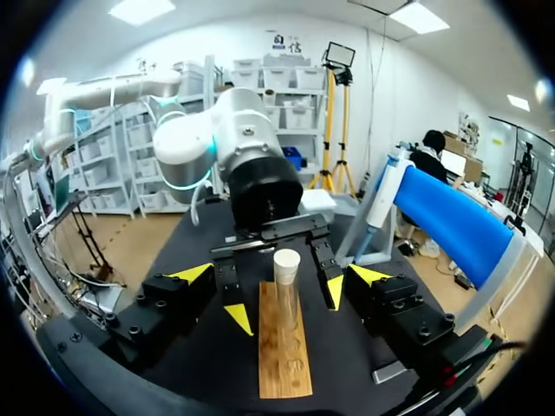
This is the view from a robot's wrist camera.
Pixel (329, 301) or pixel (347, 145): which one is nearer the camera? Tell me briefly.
It looks like pixel (329, 301) is nearer.
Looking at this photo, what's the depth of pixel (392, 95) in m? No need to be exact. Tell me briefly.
Maybe 2.0 m.
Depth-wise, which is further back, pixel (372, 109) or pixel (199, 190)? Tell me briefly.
I think pixel (372, 109).
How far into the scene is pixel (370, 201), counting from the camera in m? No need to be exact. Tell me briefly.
Its depth is about 0.3 m.
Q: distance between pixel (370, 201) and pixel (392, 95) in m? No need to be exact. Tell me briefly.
Around 2.7 m.
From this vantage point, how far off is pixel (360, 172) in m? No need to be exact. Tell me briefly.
Maybe 2.5 m.
